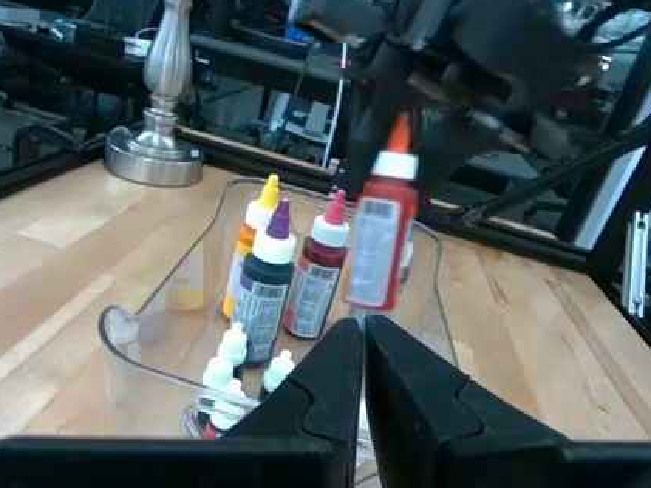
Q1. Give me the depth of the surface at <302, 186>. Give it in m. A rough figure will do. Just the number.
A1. 0.77

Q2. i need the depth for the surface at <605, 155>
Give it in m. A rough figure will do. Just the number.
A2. 0.70

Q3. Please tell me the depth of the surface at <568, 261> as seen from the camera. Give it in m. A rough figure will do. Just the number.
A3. 0.75

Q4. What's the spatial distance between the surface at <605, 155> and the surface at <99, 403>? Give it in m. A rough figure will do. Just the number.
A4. 0.70

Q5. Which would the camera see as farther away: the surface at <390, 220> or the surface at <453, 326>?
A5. surface at <453, 326>

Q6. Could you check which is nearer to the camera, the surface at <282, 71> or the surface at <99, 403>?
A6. surface at <99, 403>

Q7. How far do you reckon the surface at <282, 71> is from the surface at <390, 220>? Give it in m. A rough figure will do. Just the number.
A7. 0.84

